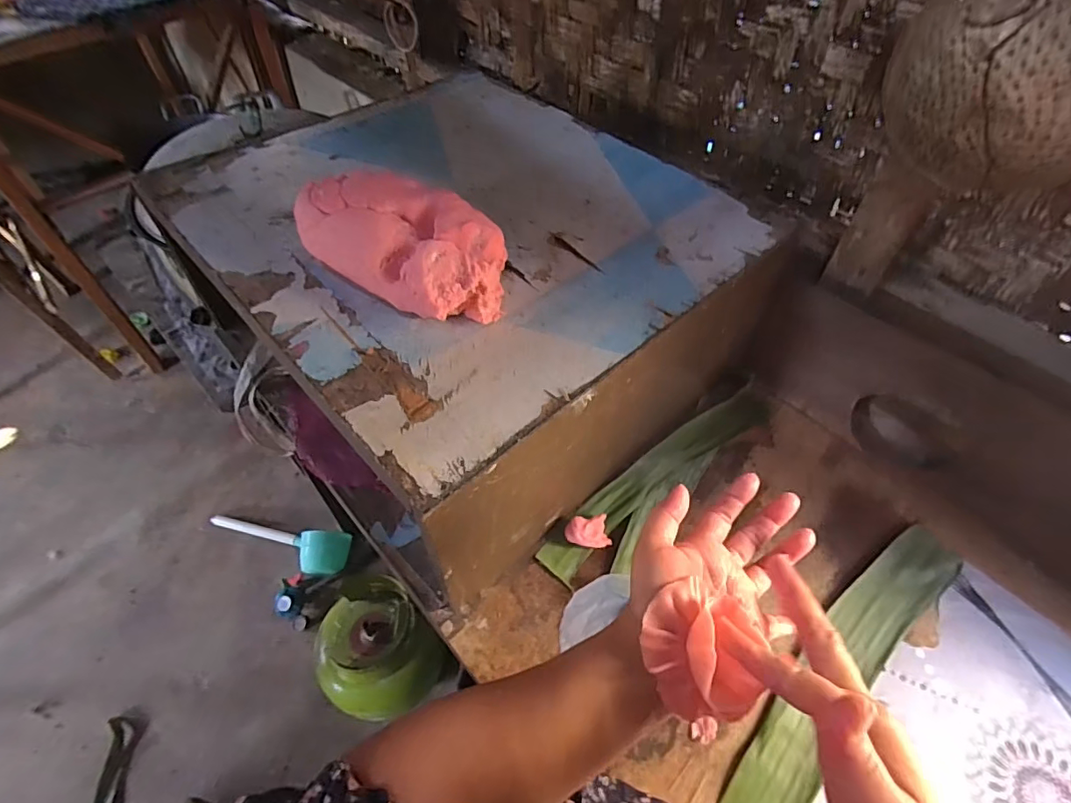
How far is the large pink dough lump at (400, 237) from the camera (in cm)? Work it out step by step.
Opposite edges: (293, 206), (502, 274)
Actual size ≈ 20.7 cm
Size in the image = √((502 - 293)² + (274 - 206)²) = 220 px
Focal length ≈ 520 px
Distance = focal length × actual size / size in the image = 520 × 20.7 / 220 = 48.9 cm
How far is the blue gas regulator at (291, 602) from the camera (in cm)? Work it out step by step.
Opposite edges: (298, 573), (298, 629)
Actual size ≈ 13.9 cm
Size in the image = 629 - 573 = 56 px
Distance = focal length × actual size / size in the image = 520 × 13.9 / 56 = 129.1 cm
